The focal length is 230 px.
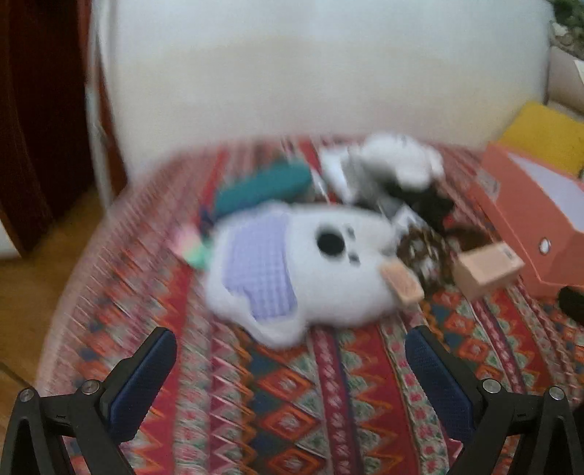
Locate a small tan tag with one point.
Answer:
(402, 283)

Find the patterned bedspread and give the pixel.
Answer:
[292,402]

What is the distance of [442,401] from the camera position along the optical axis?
0.054m

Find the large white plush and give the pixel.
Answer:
(314, 270)

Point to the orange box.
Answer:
[529, 219]

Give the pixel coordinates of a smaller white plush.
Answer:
[398,164]

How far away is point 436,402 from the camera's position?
5.7cm

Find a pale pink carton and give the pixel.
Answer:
(487, 270)
